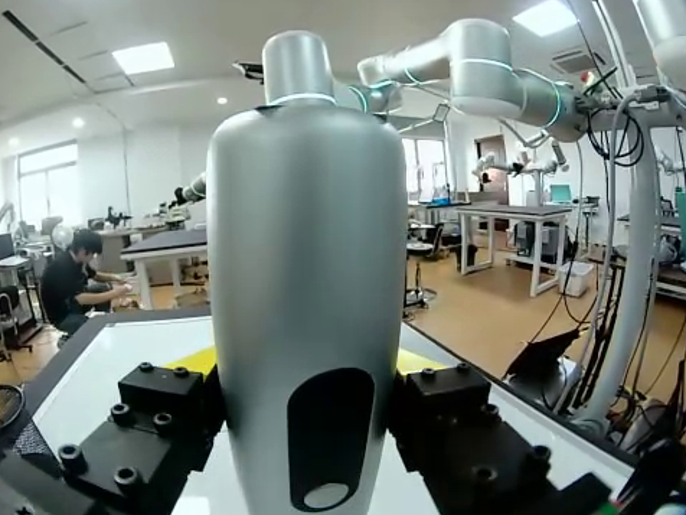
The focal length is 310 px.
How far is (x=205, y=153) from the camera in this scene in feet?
14.841

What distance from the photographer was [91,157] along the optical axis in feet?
12.436

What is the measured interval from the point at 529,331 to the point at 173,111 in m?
5.219

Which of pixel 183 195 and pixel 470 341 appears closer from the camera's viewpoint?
pixel 183 195

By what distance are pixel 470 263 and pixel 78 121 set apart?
5847mm

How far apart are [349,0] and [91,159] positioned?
491.4 cm

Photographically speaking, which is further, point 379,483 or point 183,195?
point 183,195

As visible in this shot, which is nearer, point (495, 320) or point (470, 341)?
point (470, 341)

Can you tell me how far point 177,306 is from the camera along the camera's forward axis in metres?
2.063

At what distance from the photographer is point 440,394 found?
0.245 ft

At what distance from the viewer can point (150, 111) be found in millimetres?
3532

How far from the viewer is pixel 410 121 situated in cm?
512.3

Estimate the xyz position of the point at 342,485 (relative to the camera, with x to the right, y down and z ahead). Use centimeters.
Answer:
(0.2, 7.5, 7.9)

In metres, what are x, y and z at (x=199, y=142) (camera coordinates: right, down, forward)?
(-2.380, -1.933, 4.442)

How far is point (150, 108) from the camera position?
11.241ft

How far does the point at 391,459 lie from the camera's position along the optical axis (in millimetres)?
235

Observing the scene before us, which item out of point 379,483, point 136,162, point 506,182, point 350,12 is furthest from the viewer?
point 506,182

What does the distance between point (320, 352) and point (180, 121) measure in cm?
550.0

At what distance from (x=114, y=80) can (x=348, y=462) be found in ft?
13.255

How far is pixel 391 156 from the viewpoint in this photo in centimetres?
7.3

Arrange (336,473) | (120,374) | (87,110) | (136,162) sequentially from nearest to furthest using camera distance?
(336,473)
(120,374)
(87,110)
(136,162)

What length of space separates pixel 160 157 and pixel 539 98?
5.309 metres

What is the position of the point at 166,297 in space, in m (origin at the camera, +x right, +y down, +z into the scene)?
(-1.935, 0.478, 2.950)
